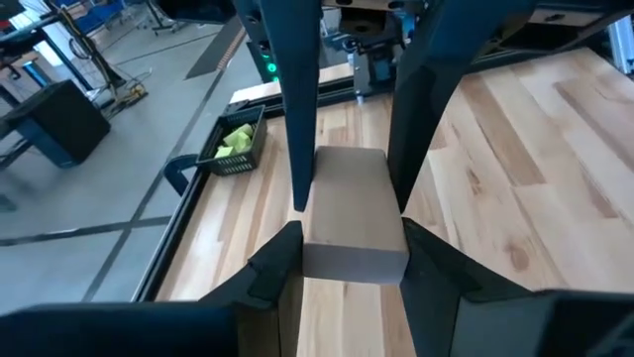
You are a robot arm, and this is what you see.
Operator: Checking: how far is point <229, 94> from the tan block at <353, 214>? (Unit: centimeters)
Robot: Just about 318.8 cm.
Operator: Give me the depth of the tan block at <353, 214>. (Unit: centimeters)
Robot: Somewhere near 10.2 cm.
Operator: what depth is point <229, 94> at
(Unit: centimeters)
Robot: Depth: 305.3 cm.
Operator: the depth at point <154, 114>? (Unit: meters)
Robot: 3.263 m, roughly.
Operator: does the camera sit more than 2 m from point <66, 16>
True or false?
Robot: True.
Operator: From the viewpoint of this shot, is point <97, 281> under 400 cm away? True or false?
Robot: True.
